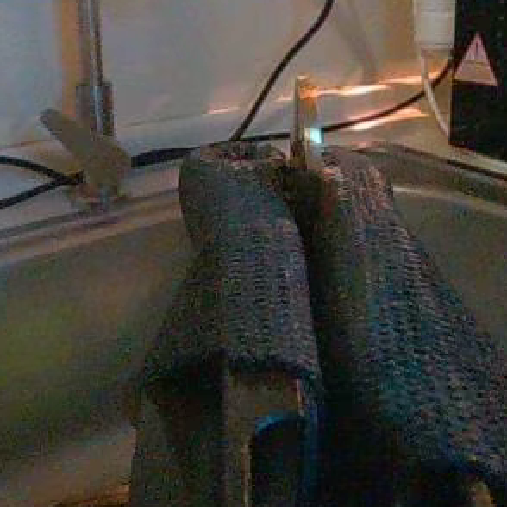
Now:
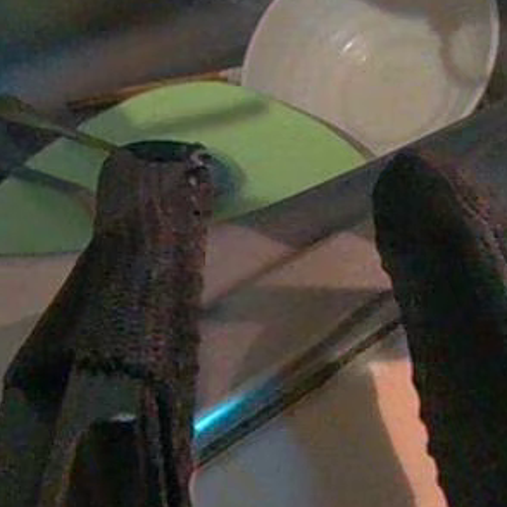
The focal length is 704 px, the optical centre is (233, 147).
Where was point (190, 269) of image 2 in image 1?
on the gripper
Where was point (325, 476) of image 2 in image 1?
out of view
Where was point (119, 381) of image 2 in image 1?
on the gripper
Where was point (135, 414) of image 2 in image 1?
on the gripper
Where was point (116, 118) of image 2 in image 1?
out of view
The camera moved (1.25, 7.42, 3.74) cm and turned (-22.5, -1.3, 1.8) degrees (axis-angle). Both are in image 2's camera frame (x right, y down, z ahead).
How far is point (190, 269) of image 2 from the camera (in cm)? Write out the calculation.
Match in image 1: it moves with the camera, so can't triangulate
Depth: about 7.7 cm
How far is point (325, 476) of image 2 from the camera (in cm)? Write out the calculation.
Match in image 1: out of view, so can't triangulate
Depth: about 10.7 cm
